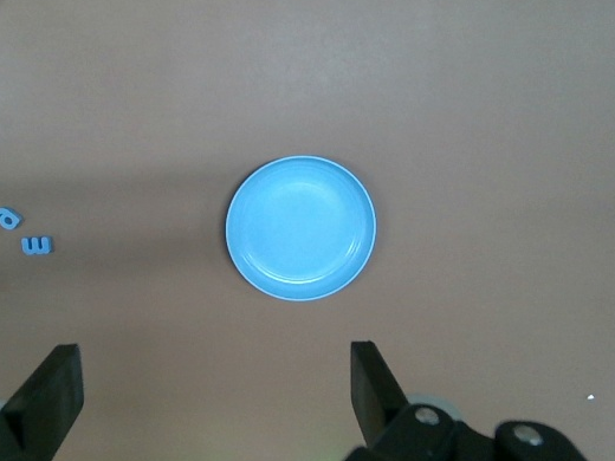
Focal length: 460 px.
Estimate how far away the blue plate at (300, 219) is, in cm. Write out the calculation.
Real size ≈ 19.7 cm
Edges: (226, 228), (375, 228)
Apparent size = 375 - 226 = 149 px
Distance from the camera = focal length · real size / apparent size = 460 · 19.7 / 149 = 60.8 cm
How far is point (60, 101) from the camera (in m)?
0.595
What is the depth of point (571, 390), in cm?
66.8
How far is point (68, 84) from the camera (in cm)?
59.2
